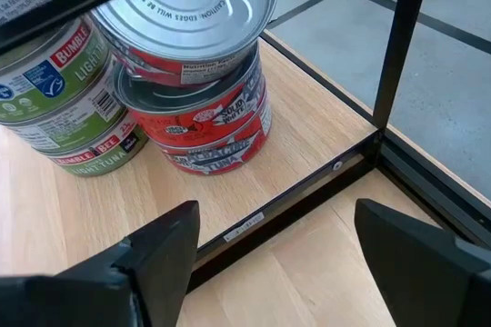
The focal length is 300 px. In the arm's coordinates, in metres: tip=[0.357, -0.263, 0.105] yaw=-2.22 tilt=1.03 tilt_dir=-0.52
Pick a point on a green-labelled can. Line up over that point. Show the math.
Green-labelled can: pixel (24, 84)
Spot straight below the gripper: (296, 289)
Error right in the image ≈ -0.132 m
Error up in the image ≈ 0.083 m
Image right, in the arm's axes = (cos(yaw), sin(yaw)) = (cos(-2.22), sin(-2.22)) = (-0.605, -0.797)
Image up, in the arm's axes = (-sin(yaw), cos(yaw)) = (0.797, -0.605)
Move = error right × image right + error up × image up = -0.132 × (-0.605, -0.797) + 0.083 × (0.797, -0.605) = (0.146, 0.055) m
New position = tip + move = (0.357, -0.263) + (0.146, 0.055) = (0.503, -0.208) m
Length of the move = √(0.146² + 0.055²) = 0.156 m
Lined up before moving (within 0.02 m)? 0.156 ≥ 0.02, so no
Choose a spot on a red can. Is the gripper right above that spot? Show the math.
Red can: pixel (214, 159)
Spot straight below the gripper: (296, 289)
Error right in the image ≈ -0.040 m
Error up in the image ≈ 0.066 m
Image right, in the arm's axes = (cos(yaw), sin(yaw)) = (cos(-2.22), sin(-2.22)) = (-0.605, -0.797)
Image up, in the arm's axes = (-sin(yaw), cos(yaw)) = (0.797, -0.605)
Move = error right × image right + error up × image up = -0.040 × (-0.605, -0.797) + 0.066 × (0.797, -0.605) = (0.077, -0.008) m
New position = tip + move = (0.357, -0.263) + (0.077, -0.008) = (0.434, -0.271) m
Length of the move = √(0.077² + (-0.008)²) = 0.077 m
Lined up (within 0.02 m)? 0.077 ≥ 0.02, so no
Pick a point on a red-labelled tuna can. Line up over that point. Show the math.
Red-labelled tuna can: pixel (187, 117)
Spot straight below the gripper: (296, 289)
Error right in the image ≈ -0.043 m
Error up in the image ≈ 0.065 m
Image right, in the arm's axes = (cos(yaw), sin(yaw)) = (cos(-2.22), sin(-2.22)) = (-0.605, -0.797)
Image up, in the arm's axes = (-sin(yaw), cos(yaw)) = (0.797, -0.605)
Move = error right × image right + error up × image up = -0.043 × (-0.605, -0.797) + 0.065 × (0.797, -0.605) = (0.078, -0.005) m
New position = tip + move = (0.357, -0.263) + (0.078, -0.005) = (0.435, -0.268) m
Length of the move = √(0.078² + (-0.005)²) = 0.078 m
Lined up before moving (within 0.02 m)? 0.078 ≥ 0.02, so no
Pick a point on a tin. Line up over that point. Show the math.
Tin: pixel (197, 40)
Spot straight below the gripper: (296, 289)
Error right in the image ≈ -0.026 m
Error up in the image ≈ 0.076 m
Image right, in the arm's axes = (cos(yaw), sin(yaw)) = (cos(-2.22), sin(-2.22)) = (-0.605, -0.797)
Image up, in the arm's axes = (-sin(yaw), cos(yaw)) = (0.797, -0.605)
Move = error right × image right + error up × image up = -0.026 × (-0.605, -0.797) + 0.076 × (0.797, -0.605) = (0.076, -0.025) m
New position = tip + move = (0.357, -0.263) + (0.076, -0.025) = (0.433, -0.288) m
Length of the move = √(0.076² + (-0.025)²) = 0.080 m
Lined up before moving (within 0.02 m)? 0.080 ≥ 0.02, so no
